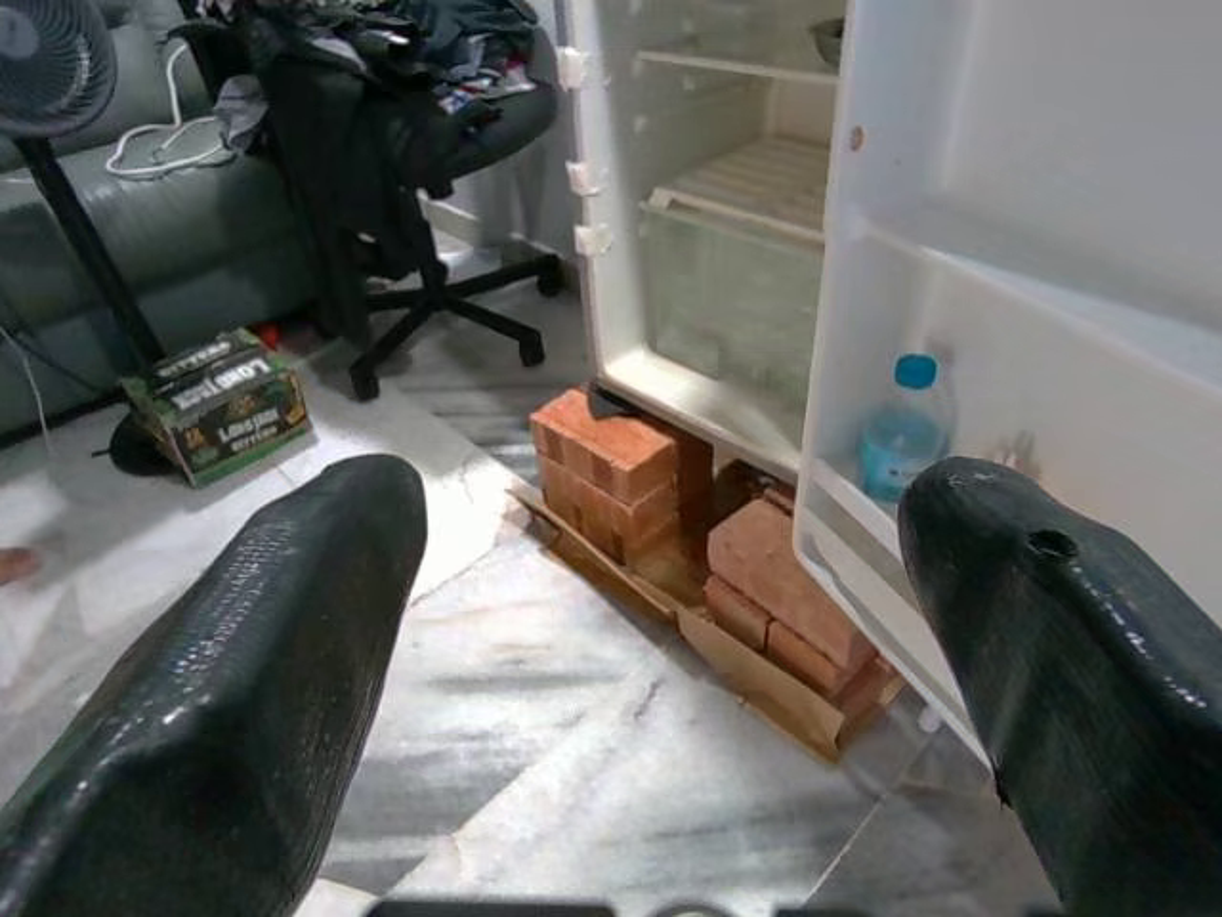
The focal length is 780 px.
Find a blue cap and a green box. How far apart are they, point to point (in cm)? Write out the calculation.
Blue cap: at (913, 367), depth ≈ 56.1 cm
Green box: at (222, 402), depth ≈ 124.4 cm
Difference across the image ≈ 84.5 cm
Depth difference = 124.4 − 56.1 = 68.3 cm
Total distance = √(difference across the image² + depth difference²) = √(84.5² + 68.3²) = 108.7 cm
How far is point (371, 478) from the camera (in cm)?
8.8
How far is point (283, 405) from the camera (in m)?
1.320
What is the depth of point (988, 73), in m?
0.455
